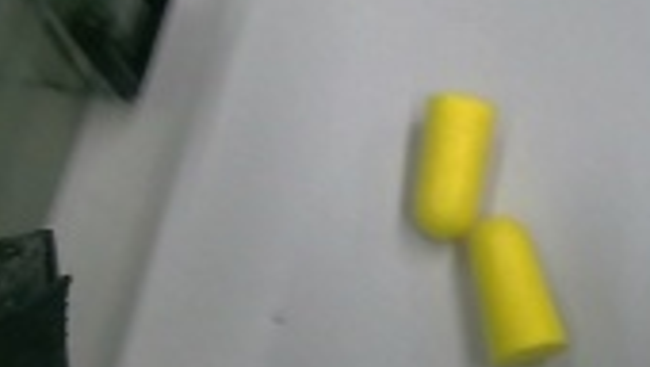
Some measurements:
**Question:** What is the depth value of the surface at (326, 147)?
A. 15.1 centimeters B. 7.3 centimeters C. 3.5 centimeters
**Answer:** A.

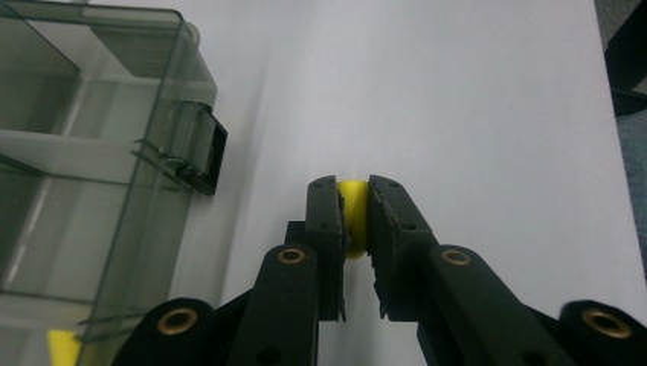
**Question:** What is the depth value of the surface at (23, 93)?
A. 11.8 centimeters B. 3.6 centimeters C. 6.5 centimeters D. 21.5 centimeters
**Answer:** A.

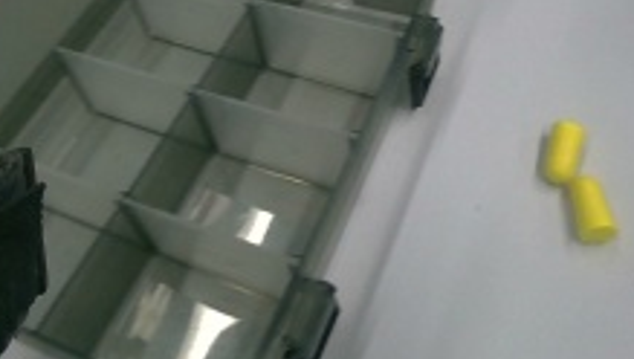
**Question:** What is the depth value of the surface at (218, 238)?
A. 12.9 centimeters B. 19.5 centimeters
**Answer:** B.

